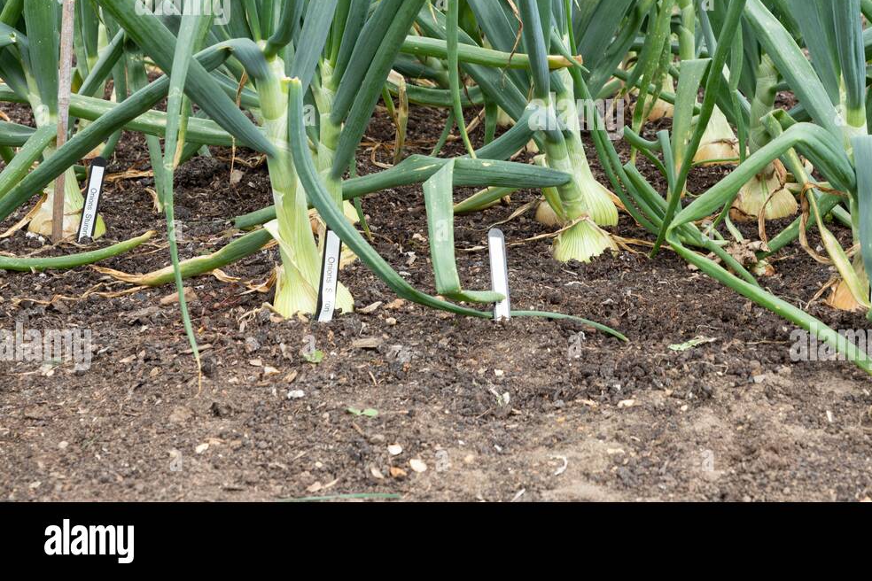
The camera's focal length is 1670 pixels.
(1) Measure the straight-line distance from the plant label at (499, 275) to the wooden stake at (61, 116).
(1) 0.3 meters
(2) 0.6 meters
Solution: (2) 0.6 meters
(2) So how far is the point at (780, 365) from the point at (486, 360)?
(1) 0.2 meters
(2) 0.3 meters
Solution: (2) 0.3 meters
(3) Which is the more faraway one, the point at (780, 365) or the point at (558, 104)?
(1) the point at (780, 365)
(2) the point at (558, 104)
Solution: (2) the point at (558, 104)
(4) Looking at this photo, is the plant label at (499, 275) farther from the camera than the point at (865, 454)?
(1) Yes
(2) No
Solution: (1) Yes
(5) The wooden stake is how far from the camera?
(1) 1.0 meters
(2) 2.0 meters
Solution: (2) 2.0 meters
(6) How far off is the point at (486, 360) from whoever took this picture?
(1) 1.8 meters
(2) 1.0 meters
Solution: (1) 1.8 meters
